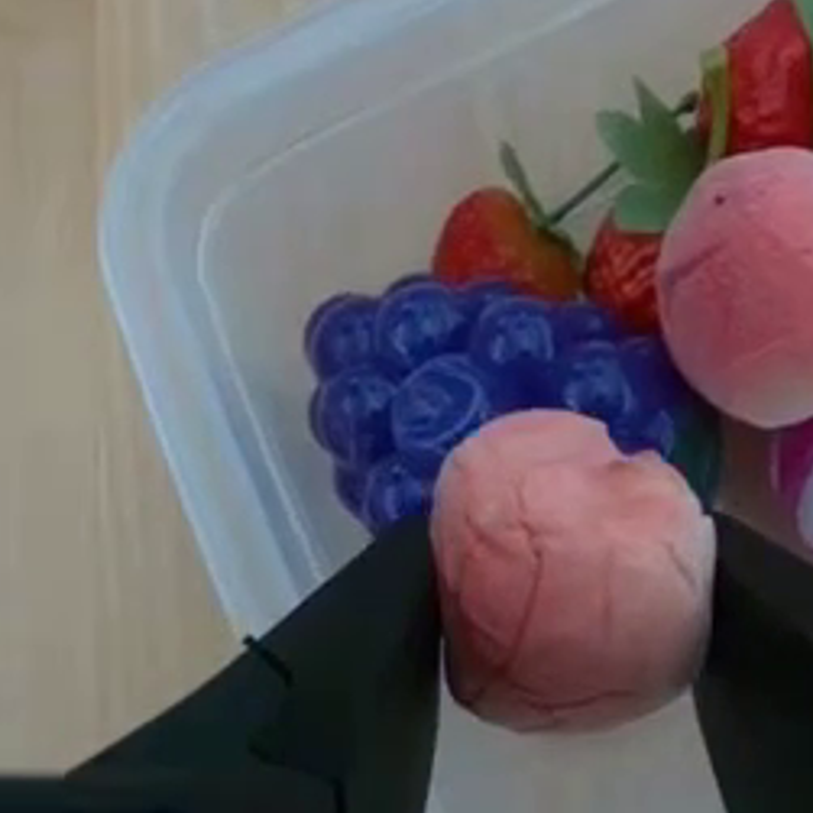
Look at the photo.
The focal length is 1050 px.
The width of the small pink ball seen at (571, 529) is two centimetres.
